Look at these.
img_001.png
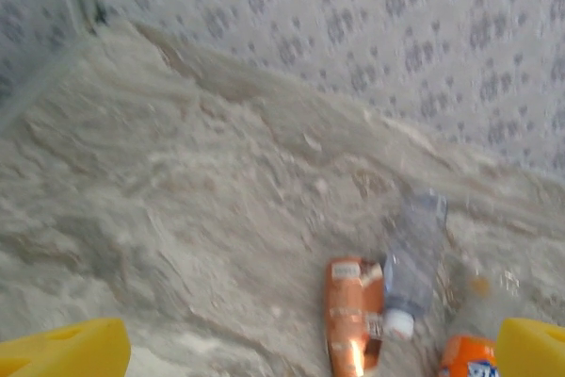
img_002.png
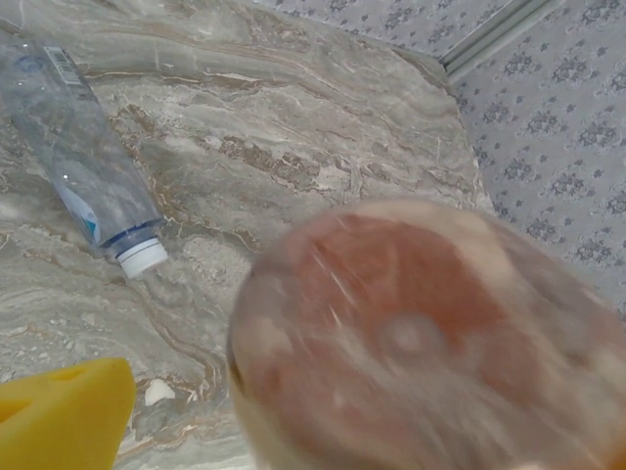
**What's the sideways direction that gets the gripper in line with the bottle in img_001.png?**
right

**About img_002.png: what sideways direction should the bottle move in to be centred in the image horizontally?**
right

